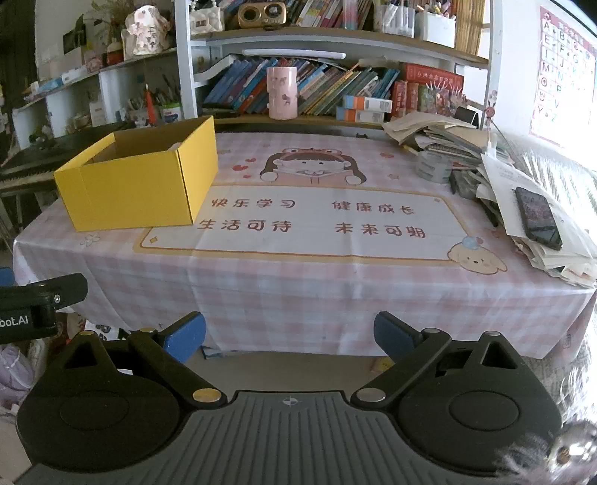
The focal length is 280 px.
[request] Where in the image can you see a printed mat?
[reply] (299, 220)
